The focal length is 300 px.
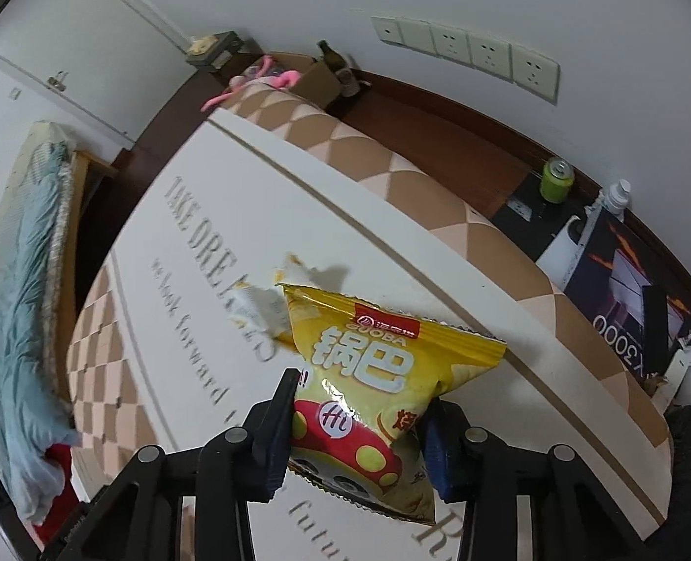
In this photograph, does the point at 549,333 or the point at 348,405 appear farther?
the point at 549,333

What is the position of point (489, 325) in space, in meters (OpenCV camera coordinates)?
(0.069, 0.021, 0.134)

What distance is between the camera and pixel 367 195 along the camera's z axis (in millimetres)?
184

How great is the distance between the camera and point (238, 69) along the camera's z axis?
109.8cm

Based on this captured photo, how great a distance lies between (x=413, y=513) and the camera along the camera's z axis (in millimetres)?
83

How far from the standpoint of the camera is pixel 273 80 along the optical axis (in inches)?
30.36

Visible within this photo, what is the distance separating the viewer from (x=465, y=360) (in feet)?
0.301

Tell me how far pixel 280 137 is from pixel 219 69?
1.246 meters

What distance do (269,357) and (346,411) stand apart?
0.107 metres

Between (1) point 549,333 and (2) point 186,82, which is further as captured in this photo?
(2) point 186,82

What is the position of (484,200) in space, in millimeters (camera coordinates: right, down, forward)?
(298, -176, 592)

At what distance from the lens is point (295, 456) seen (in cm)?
8.7

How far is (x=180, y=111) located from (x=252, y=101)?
6.024ft

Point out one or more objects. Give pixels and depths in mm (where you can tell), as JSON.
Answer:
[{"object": "bottle", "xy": [616, 196]}, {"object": "yellow snack bag", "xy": [372, 383], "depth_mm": 90}, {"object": "table", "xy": [220, 171], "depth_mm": 264}, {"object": "green can", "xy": [557, 181], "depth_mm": 445}]

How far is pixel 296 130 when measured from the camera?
9.18 inches

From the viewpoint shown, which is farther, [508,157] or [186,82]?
[186,82]

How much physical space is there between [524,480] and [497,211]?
24.09 inches

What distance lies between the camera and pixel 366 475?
79 mm
